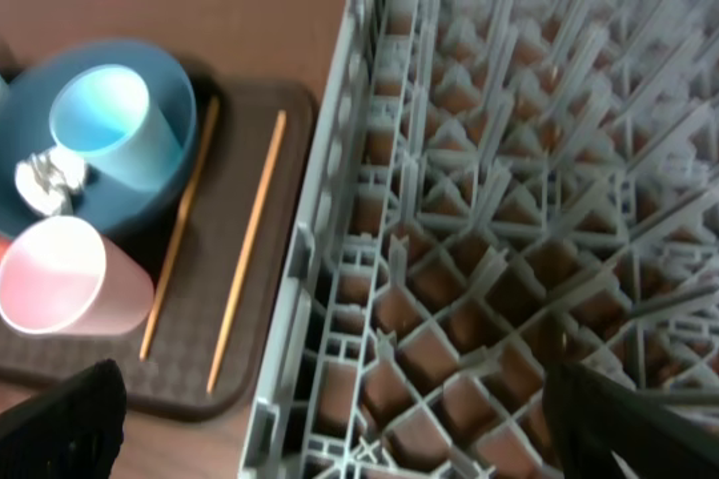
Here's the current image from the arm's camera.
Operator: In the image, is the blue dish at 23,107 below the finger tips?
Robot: no
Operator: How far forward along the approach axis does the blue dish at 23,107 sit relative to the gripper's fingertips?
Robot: ~331 millimetres
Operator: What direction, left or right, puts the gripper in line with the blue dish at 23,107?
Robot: left
